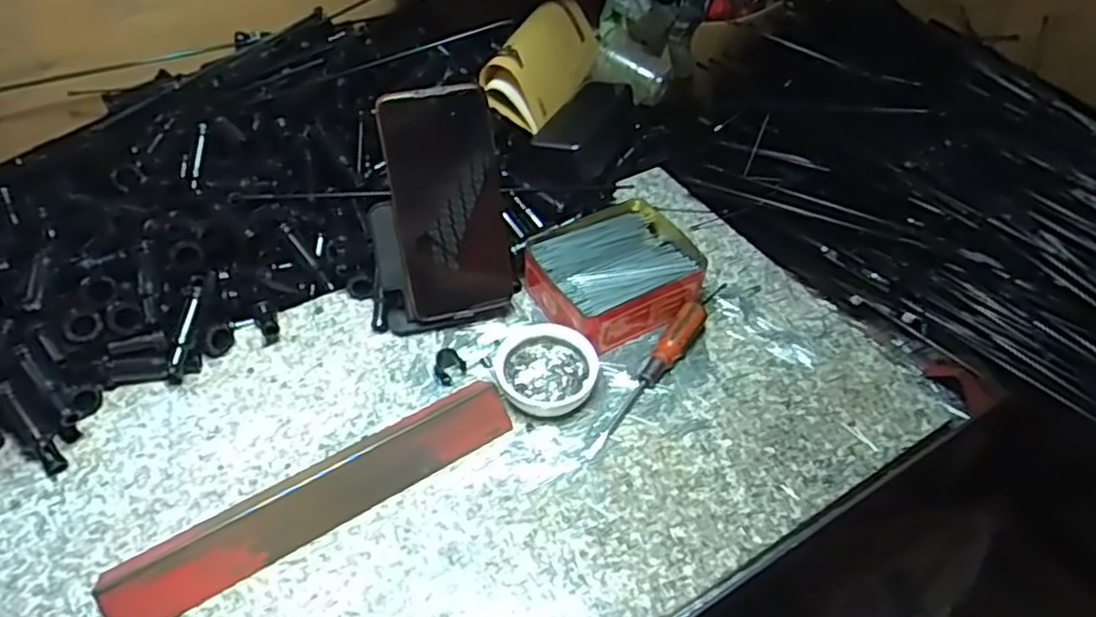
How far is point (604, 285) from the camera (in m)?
0.55
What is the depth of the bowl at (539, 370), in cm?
52.0
